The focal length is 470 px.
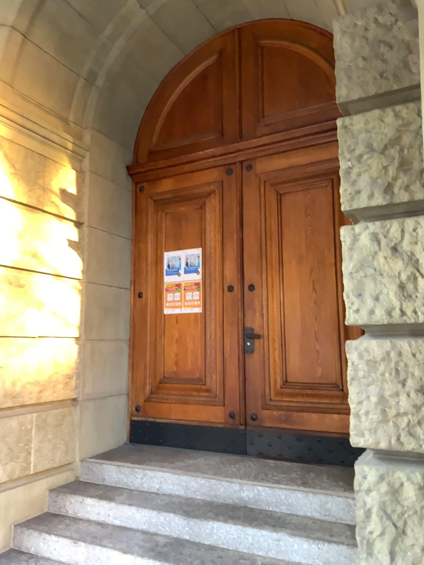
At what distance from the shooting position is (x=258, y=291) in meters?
4.05

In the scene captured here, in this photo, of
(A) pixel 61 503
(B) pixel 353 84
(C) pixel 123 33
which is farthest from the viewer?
(C) pixel 123 33

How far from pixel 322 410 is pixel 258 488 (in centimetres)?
84

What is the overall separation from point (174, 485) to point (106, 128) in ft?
10.7

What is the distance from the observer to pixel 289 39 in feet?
13.9

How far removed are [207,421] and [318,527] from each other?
1481mm

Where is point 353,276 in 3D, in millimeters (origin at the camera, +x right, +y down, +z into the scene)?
(622, -2, 2049)

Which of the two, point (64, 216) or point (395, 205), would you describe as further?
point (64, 216)

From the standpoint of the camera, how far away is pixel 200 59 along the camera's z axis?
466cm

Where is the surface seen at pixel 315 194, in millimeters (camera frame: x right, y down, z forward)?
(873, -686, 3912)

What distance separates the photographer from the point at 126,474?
3.58 meters

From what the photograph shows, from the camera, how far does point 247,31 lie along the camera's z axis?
443 centimetres

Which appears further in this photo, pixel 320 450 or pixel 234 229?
pixel 234 229

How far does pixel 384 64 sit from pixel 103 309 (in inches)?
122

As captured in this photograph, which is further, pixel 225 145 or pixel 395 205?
pixel 225 145

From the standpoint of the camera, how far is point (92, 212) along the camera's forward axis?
4277 millimetres

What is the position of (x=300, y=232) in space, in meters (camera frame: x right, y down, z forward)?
(0.75, -0.38, 3.94)

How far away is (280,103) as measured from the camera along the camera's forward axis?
418 centimetres

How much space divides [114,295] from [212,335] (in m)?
1.03

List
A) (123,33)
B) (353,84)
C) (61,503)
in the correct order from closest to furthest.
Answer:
1. (353,84)
2. (61,503)
3. (123,33)

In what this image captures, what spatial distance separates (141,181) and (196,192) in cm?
67

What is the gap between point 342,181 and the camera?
213 centimetres

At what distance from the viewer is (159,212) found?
465cm
